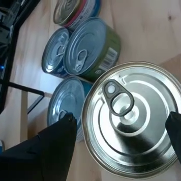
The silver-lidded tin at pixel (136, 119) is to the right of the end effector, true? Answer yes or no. yes
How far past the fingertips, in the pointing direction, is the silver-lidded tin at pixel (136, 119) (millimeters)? About 14 mm along the axis.
